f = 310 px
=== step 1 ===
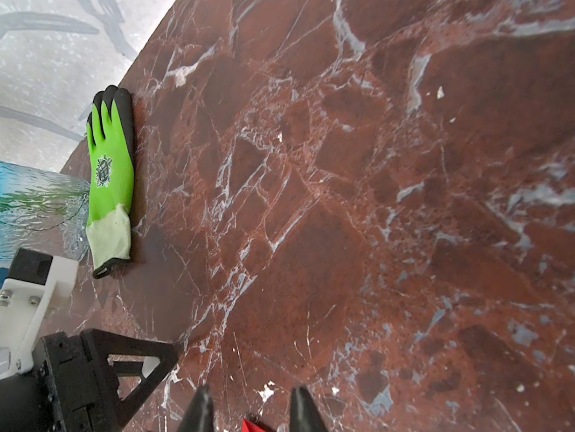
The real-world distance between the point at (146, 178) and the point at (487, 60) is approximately 0.318 m.
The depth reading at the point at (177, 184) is 0.307 m.
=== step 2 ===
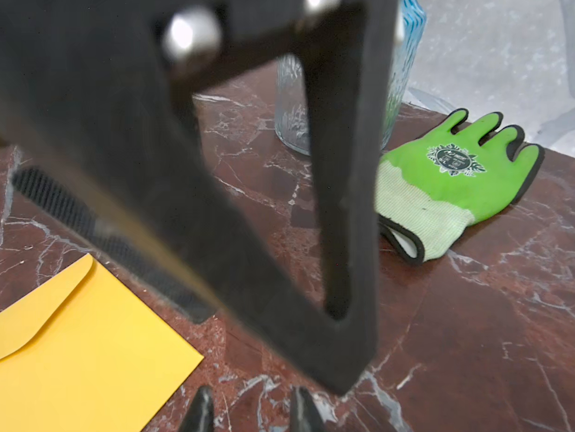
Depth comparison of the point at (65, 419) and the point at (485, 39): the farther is the point at (485, 39).
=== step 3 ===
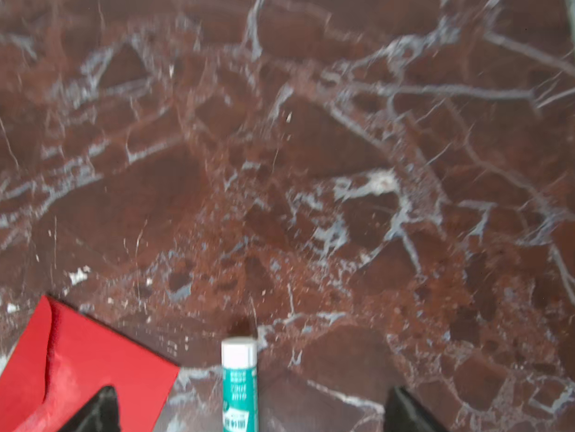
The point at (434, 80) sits 0.281 m from the camera.
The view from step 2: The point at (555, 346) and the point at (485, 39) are 0.334 m apart.
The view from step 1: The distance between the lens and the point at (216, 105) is 0.286 m.
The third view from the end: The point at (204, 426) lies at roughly 0.074 m from the camera.
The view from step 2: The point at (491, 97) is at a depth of 0.414 m.
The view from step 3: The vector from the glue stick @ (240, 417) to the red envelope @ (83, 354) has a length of 0.116 m.
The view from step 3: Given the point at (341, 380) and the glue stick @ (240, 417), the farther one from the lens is the point at (341, 380).
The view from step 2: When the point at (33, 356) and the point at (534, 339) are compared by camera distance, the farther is the point at (534, 339).
